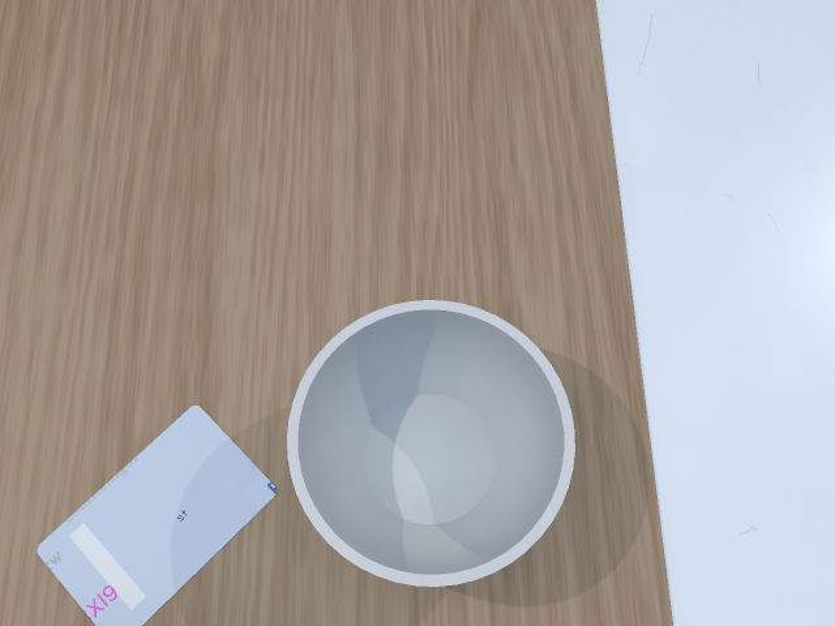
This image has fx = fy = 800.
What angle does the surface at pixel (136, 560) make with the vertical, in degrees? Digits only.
90
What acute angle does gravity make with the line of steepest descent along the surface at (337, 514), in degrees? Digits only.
20
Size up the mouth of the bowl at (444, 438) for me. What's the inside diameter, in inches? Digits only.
4
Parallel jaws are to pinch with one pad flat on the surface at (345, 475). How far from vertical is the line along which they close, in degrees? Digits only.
53
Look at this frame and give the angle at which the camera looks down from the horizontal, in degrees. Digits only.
70
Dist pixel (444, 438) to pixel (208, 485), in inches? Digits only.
4
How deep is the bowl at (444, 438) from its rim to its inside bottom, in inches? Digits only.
2
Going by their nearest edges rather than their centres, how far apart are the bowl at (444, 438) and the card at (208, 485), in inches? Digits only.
1
